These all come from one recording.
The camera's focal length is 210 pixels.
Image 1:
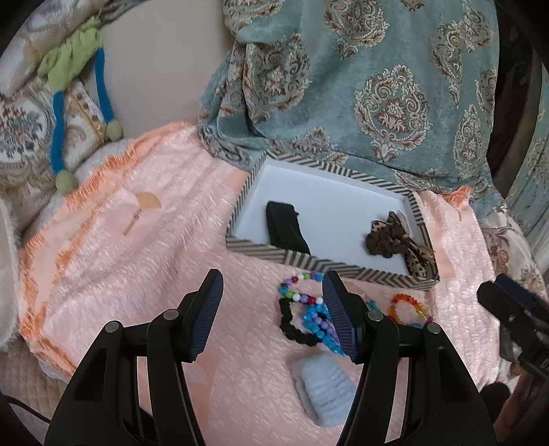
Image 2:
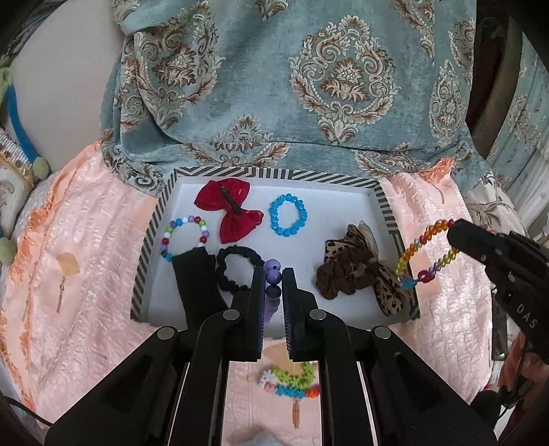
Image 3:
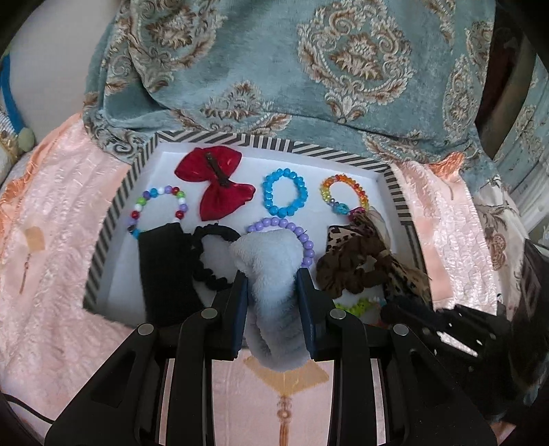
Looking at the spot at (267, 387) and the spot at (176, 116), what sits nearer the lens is the spot at (267, 387).
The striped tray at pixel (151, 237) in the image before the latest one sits 23 cm from the camera.
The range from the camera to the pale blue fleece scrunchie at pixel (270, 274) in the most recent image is 10 cm.
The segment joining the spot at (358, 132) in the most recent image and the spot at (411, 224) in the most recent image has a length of 20 cm.
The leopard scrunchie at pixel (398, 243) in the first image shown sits 31 cm from the camera.
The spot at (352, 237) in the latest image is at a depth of 20 cm.
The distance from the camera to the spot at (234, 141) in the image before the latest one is 35 cm.
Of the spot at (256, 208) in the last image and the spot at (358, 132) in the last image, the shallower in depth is the spot at (256, 208) in the last image.
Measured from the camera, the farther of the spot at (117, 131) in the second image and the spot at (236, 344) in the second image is the spot at (117, 131) in the second image.
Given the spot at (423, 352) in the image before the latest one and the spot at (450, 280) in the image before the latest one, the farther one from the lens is the spot at (450, 280) in the image before the latest one.
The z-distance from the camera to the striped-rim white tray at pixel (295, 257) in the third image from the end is 26 cm.
